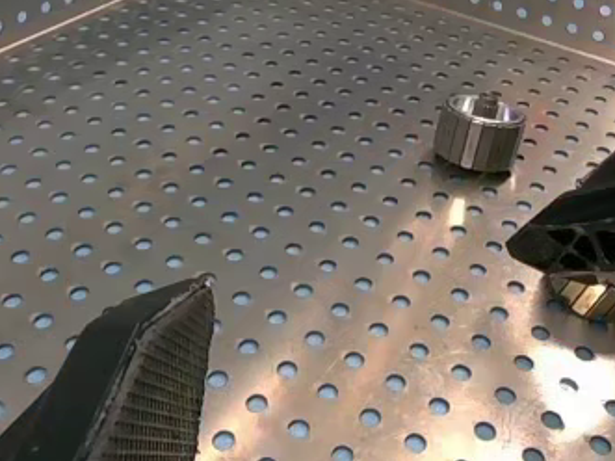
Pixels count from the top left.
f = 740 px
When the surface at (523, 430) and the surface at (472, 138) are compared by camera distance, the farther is the surface at (472, 138).
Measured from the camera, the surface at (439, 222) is eleven inches away.
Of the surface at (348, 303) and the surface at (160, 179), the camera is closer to the surface at (348, 303).
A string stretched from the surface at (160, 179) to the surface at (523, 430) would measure seven inches.
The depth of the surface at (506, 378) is nine inches.
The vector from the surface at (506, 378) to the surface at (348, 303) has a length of two inches.
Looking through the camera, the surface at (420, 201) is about eleven inches away.
